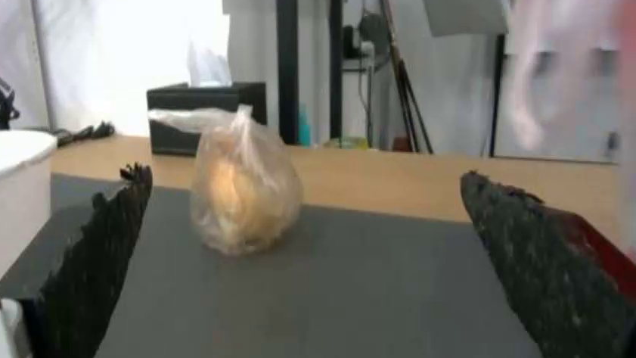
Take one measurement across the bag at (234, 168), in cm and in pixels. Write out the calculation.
Physical size ~ 10.0 cm
Opposite edges: (190, 187), (285, 148)
Size in the image = sqrt((285 - 190)**2 + (187 - 148)**2) = 103 px
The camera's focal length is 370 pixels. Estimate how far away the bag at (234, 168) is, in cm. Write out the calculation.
Depth = focal length * physical size / size in the image = 370 * 10.0 / 103 = 35.9 cm
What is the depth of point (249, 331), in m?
0.284
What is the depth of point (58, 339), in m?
0.075
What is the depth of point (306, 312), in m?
0.300
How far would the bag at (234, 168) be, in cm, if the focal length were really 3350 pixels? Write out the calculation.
Depth = focal length * physical size / size in the image = 3350 * 10.0 / 103 = 325.2 cm
